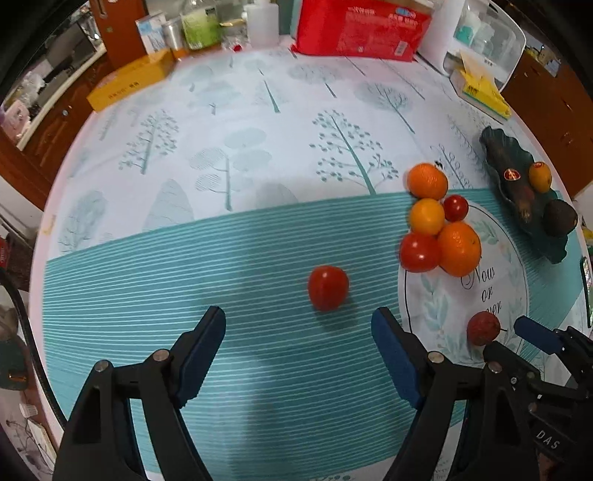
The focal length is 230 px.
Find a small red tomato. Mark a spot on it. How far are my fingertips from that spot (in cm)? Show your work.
Where the fingertips would meet: pixel (294, 310), depth ≈ 13.1 cm
Small red tomato: pixel (328, 284), depth ≈ 14.0 cm
Ahead = object depth - fingertip depth = 14.0 - 13.1 = 0.9 cm
Right of the fingertips ≈ 2.1 cm
Down from the fingertips ≈ -1.4 cm
Distance = √(ahead² + right² + down²) = √(0.9² + 2.1² + (-1.4)²) = 2.7 cm
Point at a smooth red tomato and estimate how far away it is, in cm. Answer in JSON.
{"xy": [456, 206], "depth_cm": 16.9}
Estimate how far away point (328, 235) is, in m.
0.18
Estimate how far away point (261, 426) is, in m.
0.12
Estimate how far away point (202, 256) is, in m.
0.17
